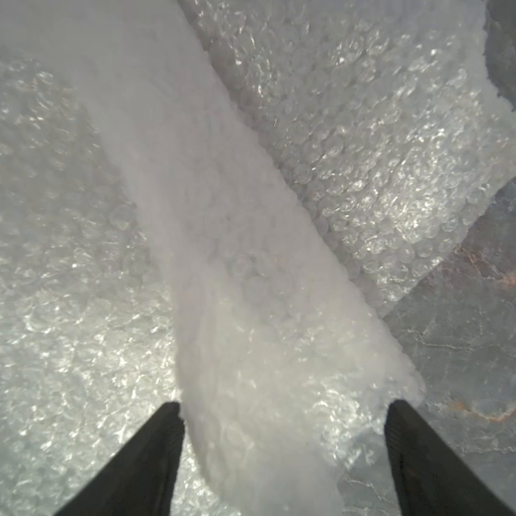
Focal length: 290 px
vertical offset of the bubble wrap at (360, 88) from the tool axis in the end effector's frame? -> Move 9.2 centimeters up.
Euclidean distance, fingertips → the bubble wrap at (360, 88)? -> Distance is 14.2 centimeters.
